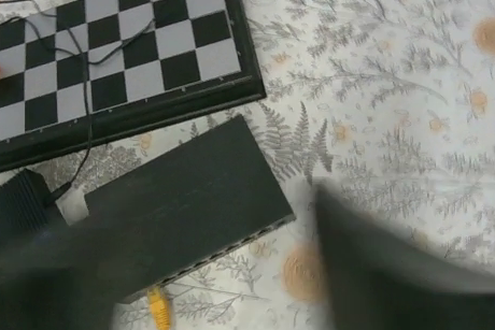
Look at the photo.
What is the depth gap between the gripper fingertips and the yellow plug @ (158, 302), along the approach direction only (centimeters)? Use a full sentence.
The remaining forward travel before the fingers are even with the yellow plug @ (158, 302) is 4.9cm.
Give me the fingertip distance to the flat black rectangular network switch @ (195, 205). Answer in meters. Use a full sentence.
The flat black rectangular network switch @ (195, 205) lies roughly 0.241m from the fingertips.
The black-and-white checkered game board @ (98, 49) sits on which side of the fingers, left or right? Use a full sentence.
To center on the black-and-white checkered game board @ (98, 49), the arm must translate left.
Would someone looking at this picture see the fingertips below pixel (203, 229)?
No.
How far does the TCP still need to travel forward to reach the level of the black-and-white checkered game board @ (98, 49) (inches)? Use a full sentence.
The remaining forward travel before the fingers are even with the black-and-white checkered game board @ (98, 49) is 10.7in.
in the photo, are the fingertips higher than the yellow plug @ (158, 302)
Yes.
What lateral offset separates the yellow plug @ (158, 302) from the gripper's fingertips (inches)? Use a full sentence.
The left/right displacement of the yellow plug @ (158, 302) relative to the tool tip is 2.0in to the left.
